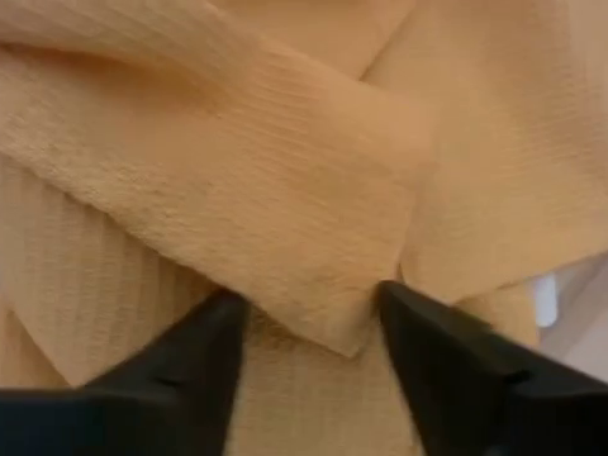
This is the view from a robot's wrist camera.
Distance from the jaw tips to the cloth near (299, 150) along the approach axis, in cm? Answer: 2.0
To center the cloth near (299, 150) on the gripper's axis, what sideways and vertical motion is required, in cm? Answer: left: 0.2; up: 3.8
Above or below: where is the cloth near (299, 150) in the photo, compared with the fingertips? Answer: above
